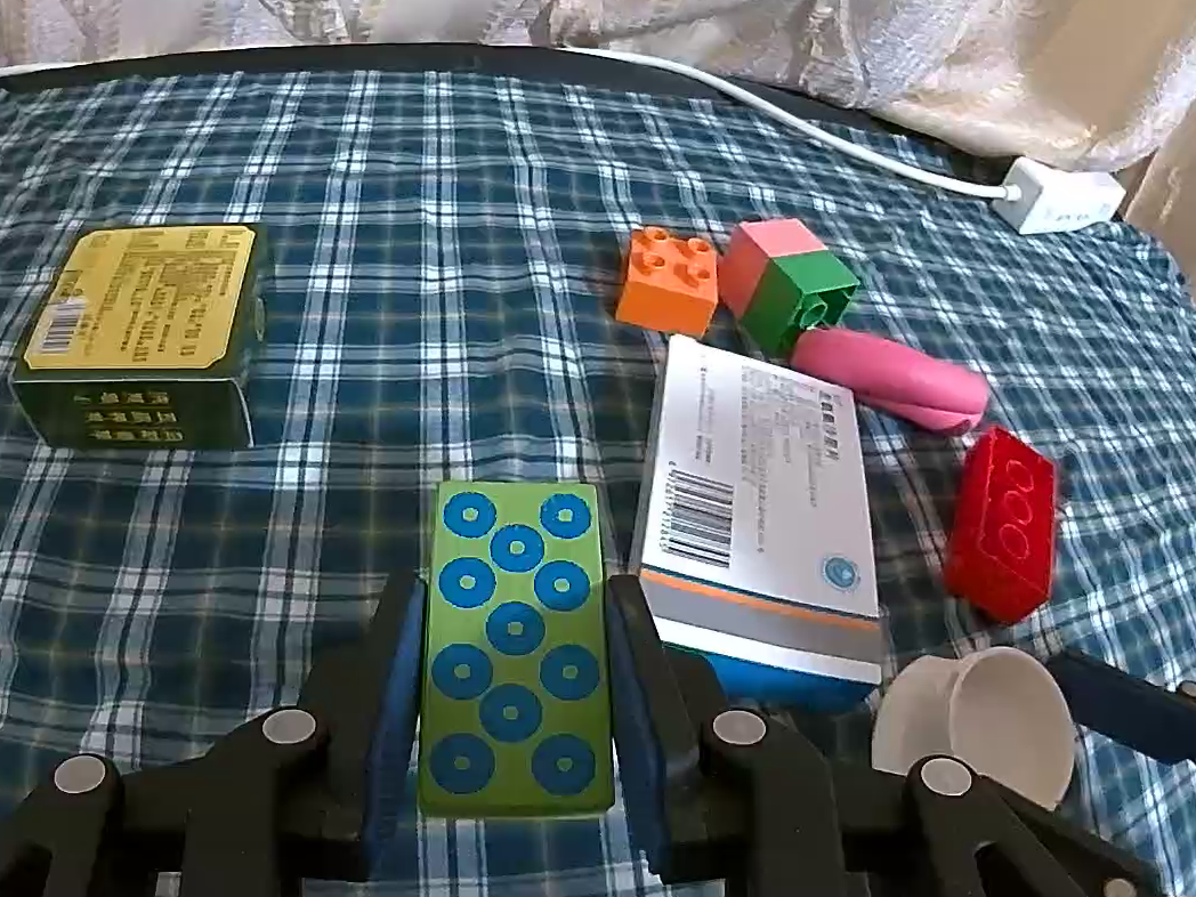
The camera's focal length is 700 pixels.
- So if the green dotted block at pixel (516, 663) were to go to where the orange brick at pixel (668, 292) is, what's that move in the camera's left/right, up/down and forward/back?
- Right 0.051 m, then up 0.079 m, then forward 0.118 m.
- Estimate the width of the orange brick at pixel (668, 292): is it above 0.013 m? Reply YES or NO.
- YES.
